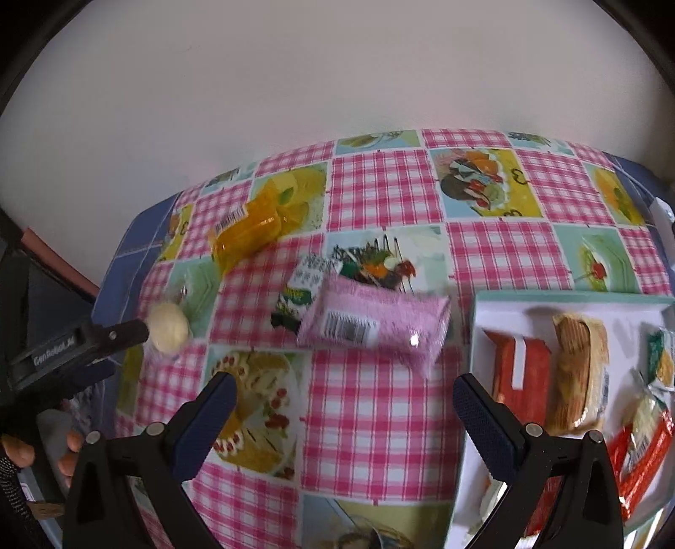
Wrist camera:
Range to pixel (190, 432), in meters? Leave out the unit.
0.06
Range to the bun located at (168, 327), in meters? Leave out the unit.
0.23
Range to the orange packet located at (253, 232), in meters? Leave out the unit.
0.26
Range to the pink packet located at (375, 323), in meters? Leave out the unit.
0.18
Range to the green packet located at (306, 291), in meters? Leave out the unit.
0.22
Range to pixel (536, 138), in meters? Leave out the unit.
0.25
